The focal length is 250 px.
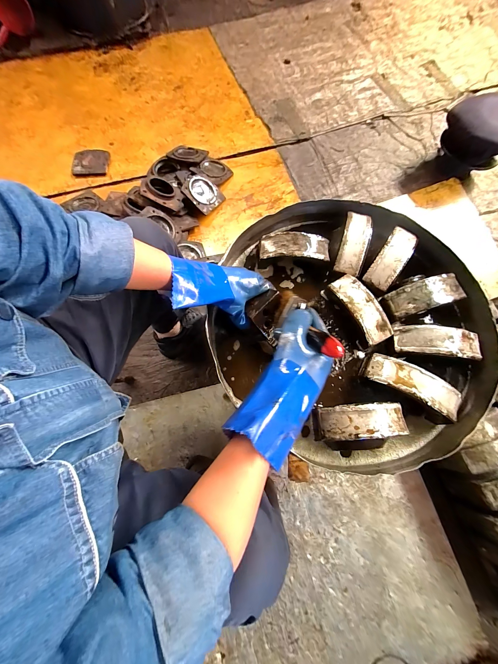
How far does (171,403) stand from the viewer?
82.5cm

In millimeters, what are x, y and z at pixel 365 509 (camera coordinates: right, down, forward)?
(348, 530, 736)

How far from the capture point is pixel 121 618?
0.172 metres

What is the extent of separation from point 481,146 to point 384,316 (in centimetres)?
116.2

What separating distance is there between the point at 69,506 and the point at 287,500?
0.712 meters

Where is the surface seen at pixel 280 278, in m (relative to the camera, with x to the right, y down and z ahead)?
(0.078, -0.132, 0.608)

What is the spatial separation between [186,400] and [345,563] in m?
0.657

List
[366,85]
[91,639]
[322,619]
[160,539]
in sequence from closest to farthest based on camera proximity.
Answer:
[91,639] < [160,539] < [322,619] < [366,85]

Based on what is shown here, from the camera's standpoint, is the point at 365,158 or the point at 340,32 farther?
the point at 340,32

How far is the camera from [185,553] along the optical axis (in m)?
0.234

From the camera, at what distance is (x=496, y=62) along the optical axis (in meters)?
1.591

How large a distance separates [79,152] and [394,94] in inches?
72.56

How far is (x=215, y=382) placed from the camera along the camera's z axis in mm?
844

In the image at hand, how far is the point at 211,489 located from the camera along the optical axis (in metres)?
0.278

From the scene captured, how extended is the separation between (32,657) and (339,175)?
60.24 inches

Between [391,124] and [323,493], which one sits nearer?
[323,493]

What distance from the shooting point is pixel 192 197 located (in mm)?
1082

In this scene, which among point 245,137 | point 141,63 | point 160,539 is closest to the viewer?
point 160,539

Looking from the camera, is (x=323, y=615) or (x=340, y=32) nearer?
(x=323, y=615)

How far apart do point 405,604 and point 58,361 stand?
103.5 centimetres

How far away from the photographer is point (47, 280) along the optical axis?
0.859 feet

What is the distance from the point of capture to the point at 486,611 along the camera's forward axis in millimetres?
664

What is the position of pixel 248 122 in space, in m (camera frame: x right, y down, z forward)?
(-0.001, -1.191, 1.401)
